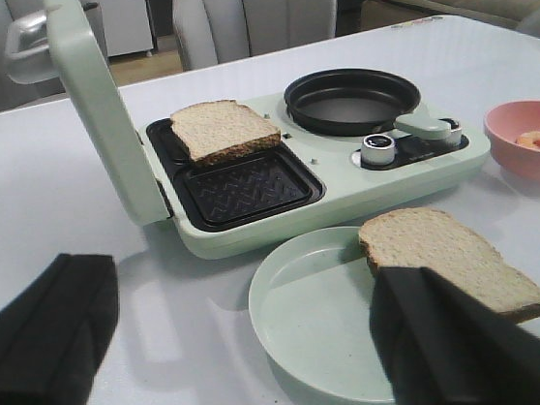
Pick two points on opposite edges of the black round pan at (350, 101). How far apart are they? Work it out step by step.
Physical size ≈ 15.8 cm
Edges: (286, 102), (418, 102)
Size in pixels = 418 - 286 = 132 px
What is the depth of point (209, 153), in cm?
50.1
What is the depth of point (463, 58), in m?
0.874
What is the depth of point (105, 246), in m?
0.503
